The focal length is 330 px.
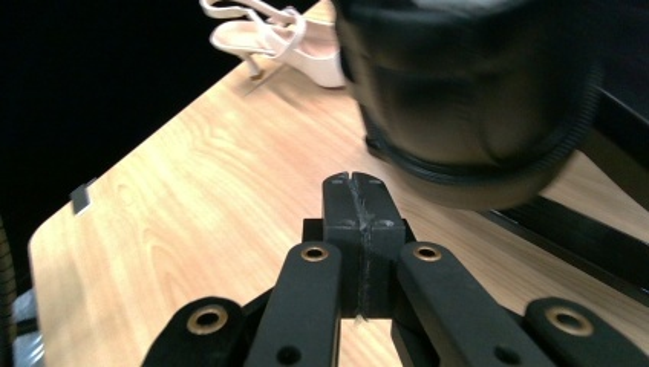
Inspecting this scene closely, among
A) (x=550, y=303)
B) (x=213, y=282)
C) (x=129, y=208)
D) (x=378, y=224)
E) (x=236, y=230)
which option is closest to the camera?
(x=550, y=303)

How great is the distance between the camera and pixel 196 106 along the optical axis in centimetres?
44.7

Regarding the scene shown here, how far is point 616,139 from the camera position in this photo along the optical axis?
0.401ft

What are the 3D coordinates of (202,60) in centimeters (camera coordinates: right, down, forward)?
(-30.4, -30.9, 83.4)

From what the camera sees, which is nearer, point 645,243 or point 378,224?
point 378,224

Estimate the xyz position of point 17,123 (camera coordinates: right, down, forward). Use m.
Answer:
(-0.632, -0.124, 0.683)

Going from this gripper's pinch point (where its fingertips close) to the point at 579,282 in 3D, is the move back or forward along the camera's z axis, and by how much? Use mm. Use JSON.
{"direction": "forward", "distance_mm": 81}

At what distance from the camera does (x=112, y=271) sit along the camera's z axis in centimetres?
32.5

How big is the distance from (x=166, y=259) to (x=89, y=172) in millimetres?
662

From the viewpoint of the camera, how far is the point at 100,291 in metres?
0.316

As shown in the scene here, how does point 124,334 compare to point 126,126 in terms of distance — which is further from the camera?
point 126,126

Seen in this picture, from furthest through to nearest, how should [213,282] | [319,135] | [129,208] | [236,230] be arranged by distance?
[129,208], [319,135], [236,230], [213,282]

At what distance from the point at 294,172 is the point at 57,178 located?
75.4 cm

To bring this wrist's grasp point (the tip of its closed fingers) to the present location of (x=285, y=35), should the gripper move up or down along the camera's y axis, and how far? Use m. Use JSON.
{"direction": "up", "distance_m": 0.170}

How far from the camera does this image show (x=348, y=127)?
32.8 centimetres

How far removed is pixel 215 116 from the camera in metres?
0.416

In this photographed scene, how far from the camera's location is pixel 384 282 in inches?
3.20

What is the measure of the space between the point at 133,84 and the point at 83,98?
0.349 ft

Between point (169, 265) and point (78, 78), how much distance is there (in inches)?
24.59

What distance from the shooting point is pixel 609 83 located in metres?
0.127

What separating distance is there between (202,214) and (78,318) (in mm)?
145

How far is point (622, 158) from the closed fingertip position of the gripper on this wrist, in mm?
104

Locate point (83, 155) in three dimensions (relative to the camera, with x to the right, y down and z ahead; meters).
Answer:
(-0.569, -0.066, 0.782)

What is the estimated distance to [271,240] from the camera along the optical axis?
282 millimetres

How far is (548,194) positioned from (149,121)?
86.7 cm

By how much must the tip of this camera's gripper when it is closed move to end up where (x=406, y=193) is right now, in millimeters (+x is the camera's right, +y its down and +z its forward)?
(57, 2, 153)

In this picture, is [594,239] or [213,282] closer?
[594,239]
